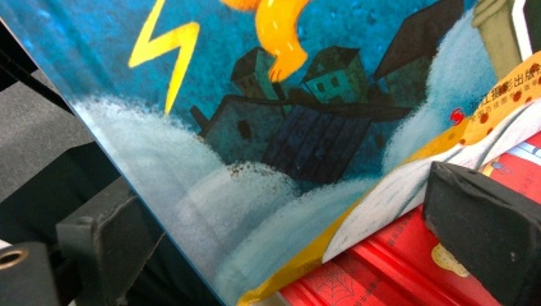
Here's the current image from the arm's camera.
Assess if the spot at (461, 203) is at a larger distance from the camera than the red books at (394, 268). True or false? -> false
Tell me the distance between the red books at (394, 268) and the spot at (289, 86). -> ~7.1 centimeters
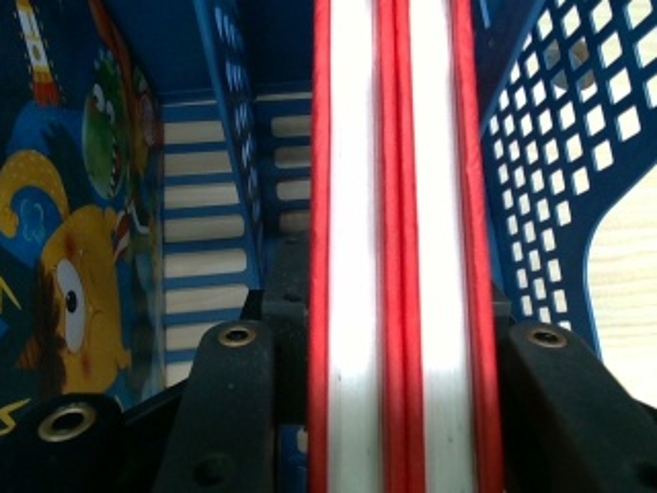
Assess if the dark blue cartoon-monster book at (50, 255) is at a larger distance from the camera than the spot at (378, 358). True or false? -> true
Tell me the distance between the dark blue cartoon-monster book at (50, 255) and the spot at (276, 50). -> ~19.5 centimeters
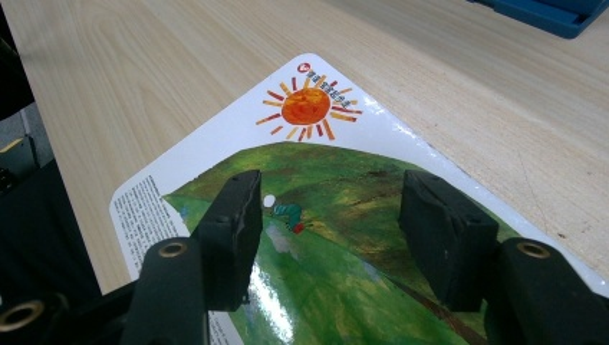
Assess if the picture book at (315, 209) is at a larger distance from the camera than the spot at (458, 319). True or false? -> true
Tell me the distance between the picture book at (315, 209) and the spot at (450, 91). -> ~8.5 centimeters
